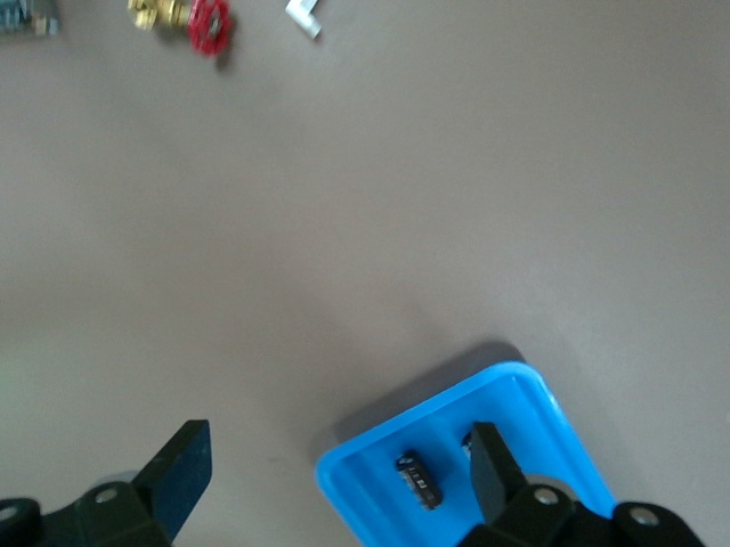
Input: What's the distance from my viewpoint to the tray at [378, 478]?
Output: 50.6 centimeters
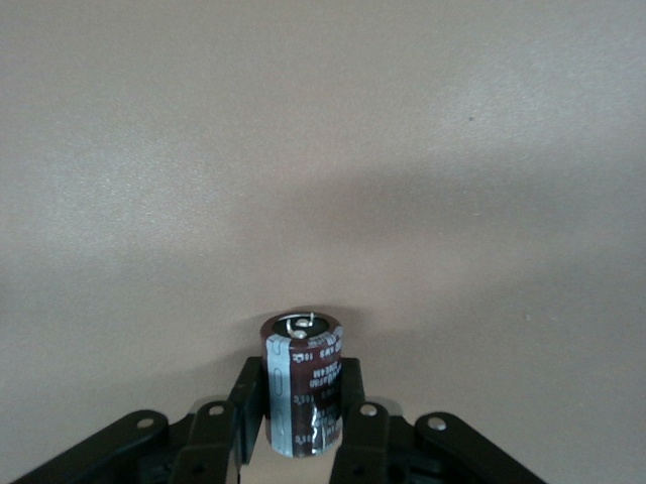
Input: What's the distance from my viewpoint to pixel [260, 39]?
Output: 15.4 centimeters
